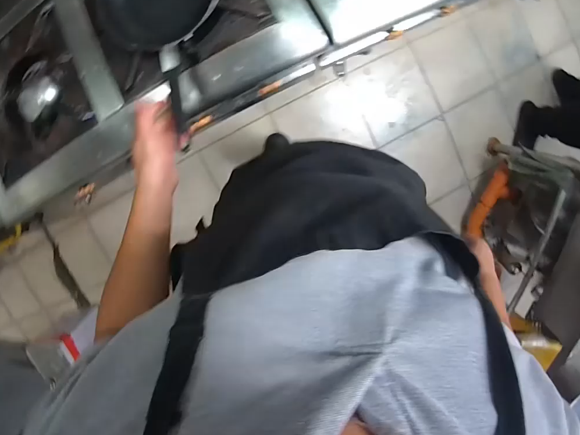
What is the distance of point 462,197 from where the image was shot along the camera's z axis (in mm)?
1337

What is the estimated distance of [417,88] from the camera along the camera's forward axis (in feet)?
4.030

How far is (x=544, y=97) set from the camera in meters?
1.219

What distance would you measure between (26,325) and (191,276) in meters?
1.949

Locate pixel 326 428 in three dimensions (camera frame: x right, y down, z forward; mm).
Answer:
(19, 98, 145)

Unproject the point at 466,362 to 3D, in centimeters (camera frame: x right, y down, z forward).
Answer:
(11.3, 9.5, 19.7)

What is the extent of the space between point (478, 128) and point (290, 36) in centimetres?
105.8

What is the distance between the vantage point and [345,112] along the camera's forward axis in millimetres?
1253

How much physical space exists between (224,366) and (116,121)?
0.519 meters

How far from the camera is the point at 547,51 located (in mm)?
1153

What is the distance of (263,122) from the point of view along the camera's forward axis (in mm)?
1250

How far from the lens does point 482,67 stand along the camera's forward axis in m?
1.191

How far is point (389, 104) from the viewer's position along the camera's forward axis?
1251mm

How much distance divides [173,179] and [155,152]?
0.048 m

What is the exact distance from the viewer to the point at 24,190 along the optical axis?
23.48 inches

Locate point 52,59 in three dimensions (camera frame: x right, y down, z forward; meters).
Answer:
(-0.484, -0.311, 0.560)

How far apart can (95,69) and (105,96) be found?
54mm

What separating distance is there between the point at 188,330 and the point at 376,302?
12.6 cm
